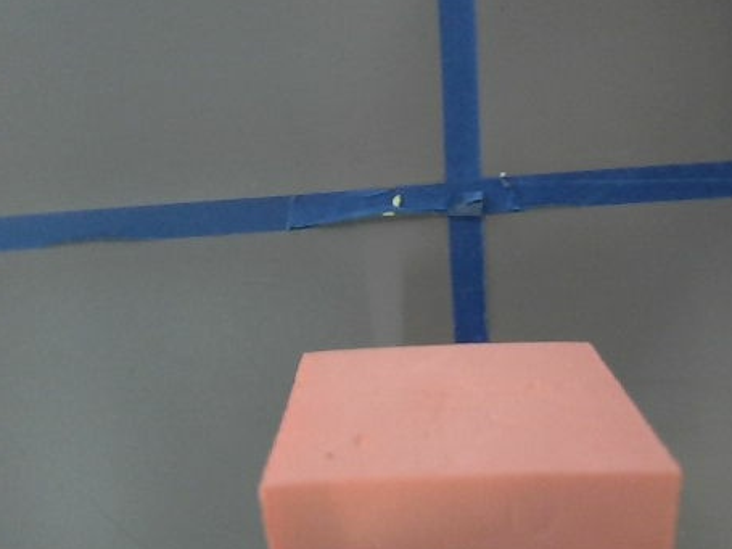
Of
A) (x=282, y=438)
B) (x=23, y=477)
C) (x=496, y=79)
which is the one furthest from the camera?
(x=23, y=477)

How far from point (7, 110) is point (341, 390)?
0.144m

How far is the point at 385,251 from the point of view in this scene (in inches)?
8.40

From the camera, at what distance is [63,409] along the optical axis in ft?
0.743

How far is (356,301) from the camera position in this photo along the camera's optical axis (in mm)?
215

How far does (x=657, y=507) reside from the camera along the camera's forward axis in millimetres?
107

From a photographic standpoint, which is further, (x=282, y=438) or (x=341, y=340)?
(x=341, y=340)

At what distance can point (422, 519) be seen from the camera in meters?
0.107

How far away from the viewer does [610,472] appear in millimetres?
106

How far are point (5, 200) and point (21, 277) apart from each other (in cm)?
2.3

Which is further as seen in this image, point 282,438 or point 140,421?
point 140,421

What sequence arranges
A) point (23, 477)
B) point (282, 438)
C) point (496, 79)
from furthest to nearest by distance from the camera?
1. point (23, 477)
2. point (496, 79)
3. point (282, 438)

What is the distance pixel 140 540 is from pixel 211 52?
0.479 feet

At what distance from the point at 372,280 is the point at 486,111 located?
57 millimetres

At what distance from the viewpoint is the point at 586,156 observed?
8.09 inches

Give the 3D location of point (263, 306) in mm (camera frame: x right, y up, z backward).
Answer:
(-30, -9, -218)

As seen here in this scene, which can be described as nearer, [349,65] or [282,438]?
[282,438]

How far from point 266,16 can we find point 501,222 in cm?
8.7

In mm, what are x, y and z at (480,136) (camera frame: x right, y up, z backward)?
(32, 38, -208)

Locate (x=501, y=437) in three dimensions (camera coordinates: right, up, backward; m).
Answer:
(0.022, -0.026, -0.118)

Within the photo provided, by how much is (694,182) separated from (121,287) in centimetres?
16.5

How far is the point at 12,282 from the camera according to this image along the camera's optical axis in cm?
22.5

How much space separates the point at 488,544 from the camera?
10.8cm
